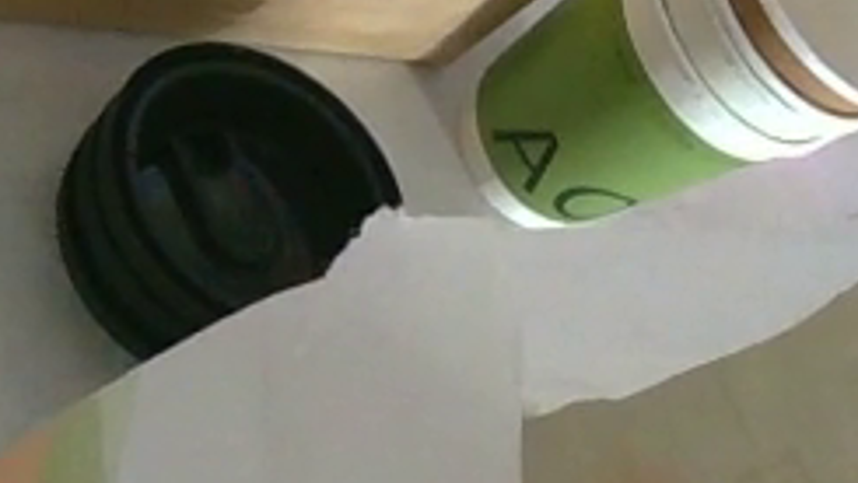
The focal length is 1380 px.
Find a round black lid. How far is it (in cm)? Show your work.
Position in the image: (225, 176)
Endpoints: (67, 268), (340, 105)
Apparent size = sqrt((340 - 67)**2 + (268 - 105)**2) = 318 px
Actual size ~ 9.0 cm
Distance = focal length * actual size / apparent size = 1380 * 9.0 / 318 = 39.1 cm
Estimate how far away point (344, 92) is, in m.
0.451
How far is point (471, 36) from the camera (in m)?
0.463
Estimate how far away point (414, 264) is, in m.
0.123
